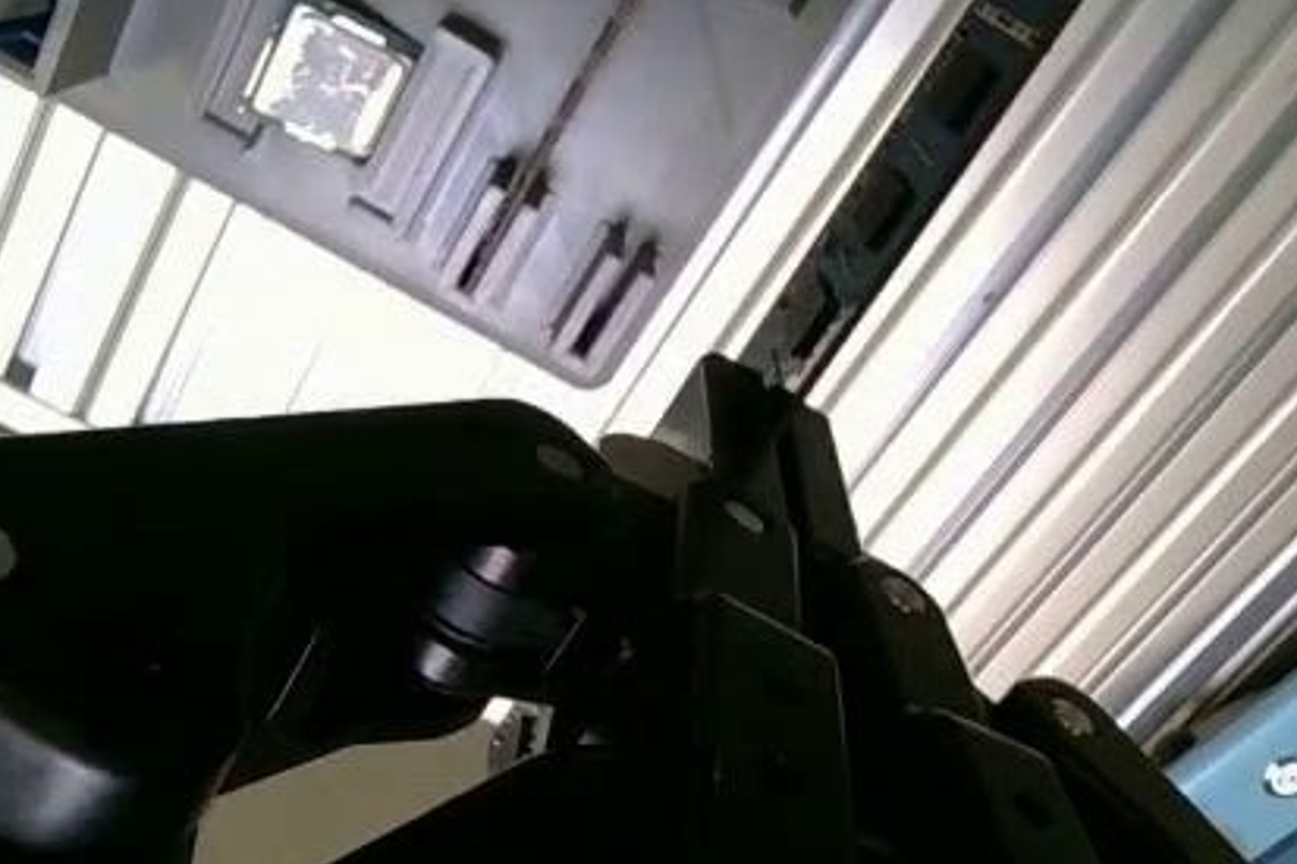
[request] How wide is the processor chip from the gripper's point of view? (in centimetres) Tell me briefly.
[reply] Best guess: 3.5 centimetres.
[request] How much distance separates the camera from the processor chip? (in centimetres) Tell me briefly.
[reply] About 32.2 centimetres.
